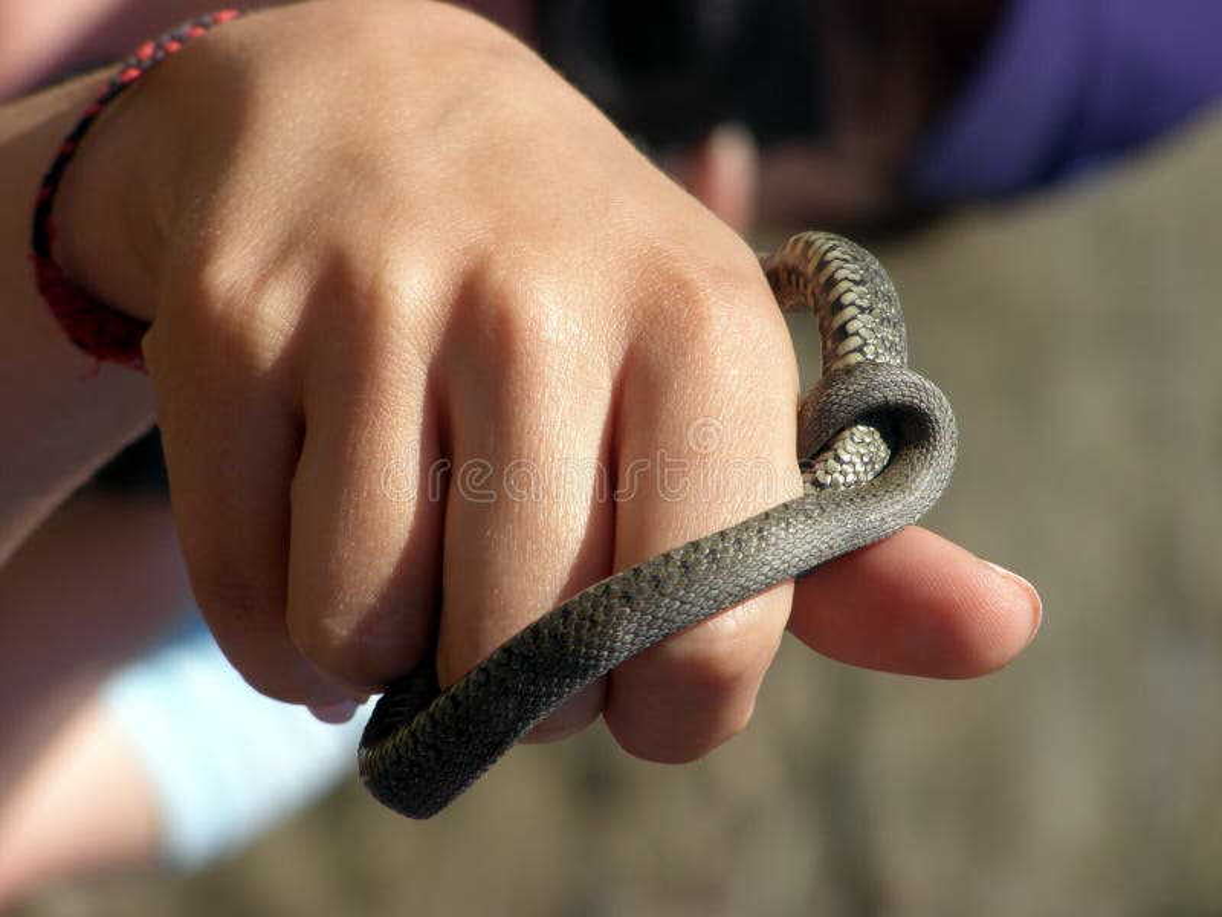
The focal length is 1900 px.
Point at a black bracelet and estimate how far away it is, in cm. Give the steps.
Pixel: (49, 275)
Edge pixels: (71, 340), (144, 43)
Apparent size = √((144 − 71)² + (340 − 43)²) = 306 px
True size ≈ 3.8 cm
Distance = focal length × true size / apparent size = 1900 × 3.8 / 306 = 23.6 cm
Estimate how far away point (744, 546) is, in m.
0.19
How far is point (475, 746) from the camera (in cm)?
20.1
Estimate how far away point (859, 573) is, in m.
0.20
